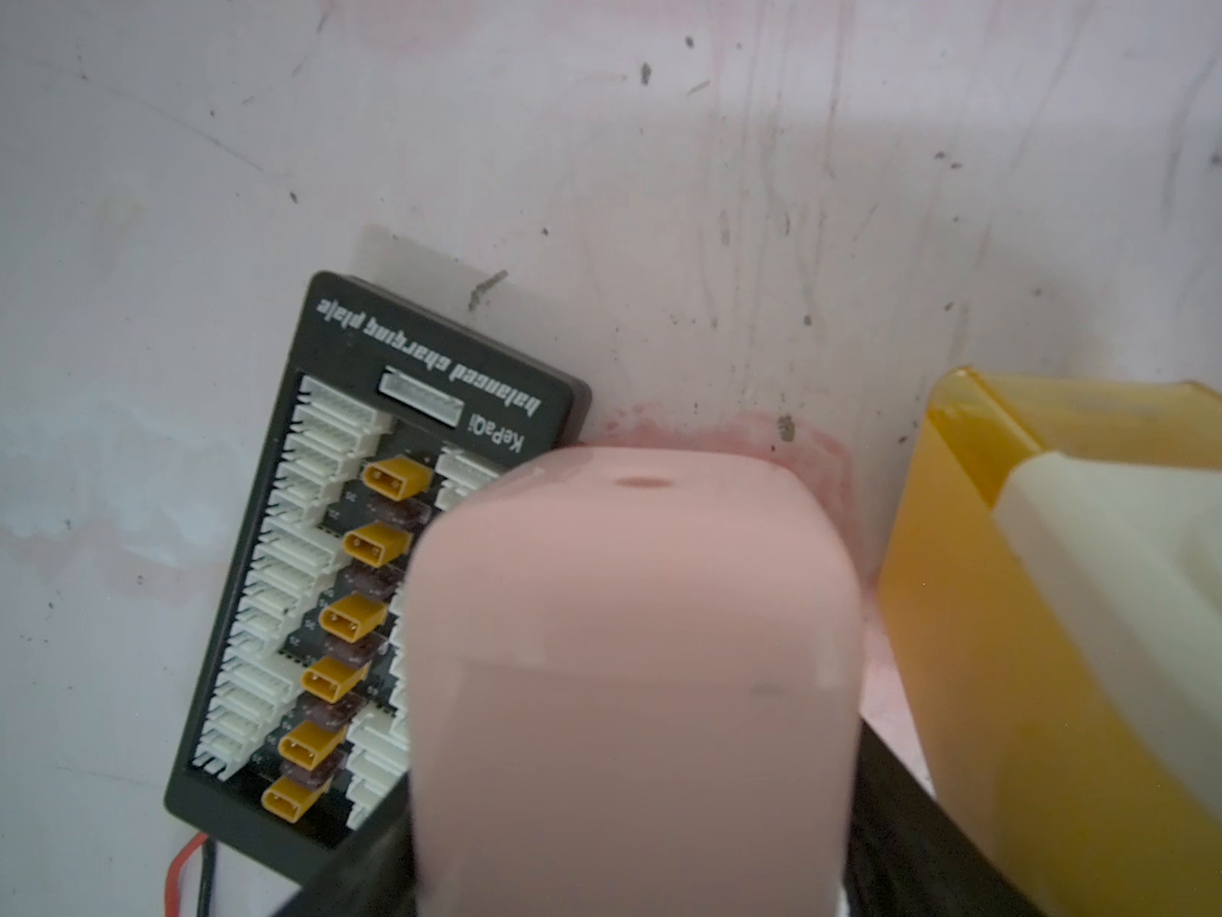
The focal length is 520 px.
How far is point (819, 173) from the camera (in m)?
0.119
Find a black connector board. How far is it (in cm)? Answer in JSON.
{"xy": [414, 409], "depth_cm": 11.8}
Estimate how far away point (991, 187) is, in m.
0.115
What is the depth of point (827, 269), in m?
0.121
